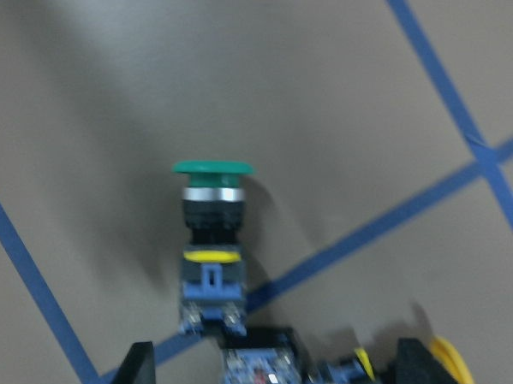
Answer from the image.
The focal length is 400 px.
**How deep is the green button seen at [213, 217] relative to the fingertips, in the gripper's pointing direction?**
37 mm

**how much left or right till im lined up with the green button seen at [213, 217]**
26 mm left

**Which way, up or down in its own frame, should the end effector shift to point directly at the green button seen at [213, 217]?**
up

